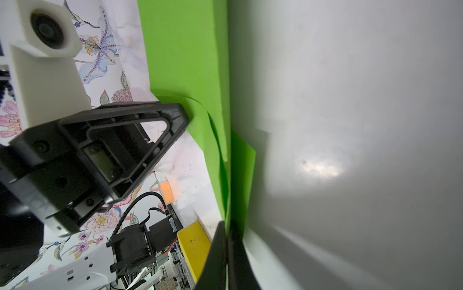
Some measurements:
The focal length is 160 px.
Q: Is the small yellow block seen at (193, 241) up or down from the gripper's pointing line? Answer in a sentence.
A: To aim directly at the small yellow block seen at (193, 241), the end effector must shift, in its own frame, down.
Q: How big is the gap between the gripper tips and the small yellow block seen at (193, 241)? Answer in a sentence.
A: The gap between the jaw tips and the small yellow block seen at (193, 241) is about 12.5 centimetres.
